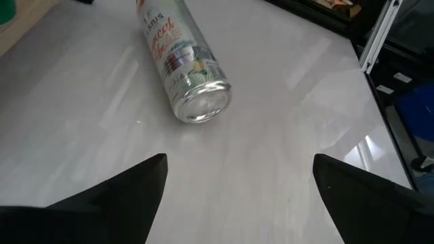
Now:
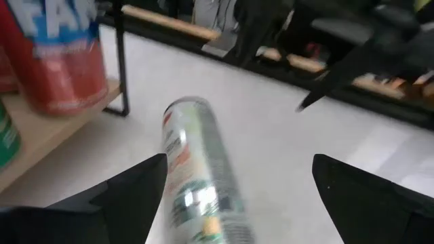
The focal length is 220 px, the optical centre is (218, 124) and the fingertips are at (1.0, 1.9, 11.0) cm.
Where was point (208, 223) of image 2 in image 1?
[198, 64]
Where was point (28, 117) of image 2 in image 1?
out of view
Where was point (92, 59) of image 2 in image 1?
out of view
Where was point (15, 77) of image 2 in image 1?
out of view
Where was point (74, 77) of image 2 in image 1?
out of view
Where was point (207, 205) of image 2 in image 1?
[195, 54]
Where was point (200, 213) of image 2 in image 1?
[191, 59]
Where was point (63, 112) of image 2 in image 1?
out of view
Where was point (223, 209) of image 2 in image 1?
[205, 57]
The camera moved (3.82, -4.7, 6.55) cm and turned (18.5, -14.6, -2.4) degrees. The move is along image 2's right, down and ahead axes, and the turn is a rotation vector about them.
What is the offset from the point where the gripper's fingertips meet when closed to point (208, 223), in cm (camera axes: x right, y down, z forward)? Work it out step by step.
In image 1: (198, 64)
Lens distortion: small
Corrected for the turn = (198, 64) rotated by (-18.5, 14.6, 2.4) degrees = (256, 137)
Shift in y = 137 - 223 = -86 px
Pixels from centre = 137 - 124 = 13 px
Depth = (focal length × move down - pixels from centre × move ahead) / shift = (220 × (-4.7) - 13 × 6.55) / (-86) = (-1034 - 85.15) / (-86) = -1119.15 / (-86) = 13.0 cm
Right of the camera = (x - centre x) × depth / focal length = (208 - 218) × 13.0 / 220 = -0.6 cm
Down from the camera = (y - centre y) × depth / focal length = (223 - 124) × 13.0 / 220 = 5.8 cm
Offset = (right, down, depth) - fingertips = (-0.6, 5.8, 13.0) - (1.0, 1.9, 11.0) = (-1.6, 3.9, 2.0) cm
If I closed now, would that point be between the fingertips? no
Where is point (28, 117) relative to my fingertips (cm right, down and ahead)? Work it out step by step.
In image 1: out of view, so can't triangulate
Estimated depth ≈ 17.7 cm
Right of the camera ≈ -15.5 cm
Down from the camera ≈ -0.5 cm
Offset = (right, down, depth) - fingertips = (-15.5, -0.5, 17.7) - (1.0, 1.9, 11.0) = (-16.5, -2.4, 6.7) cm
If I closed now, would that point be between the fingertips? no
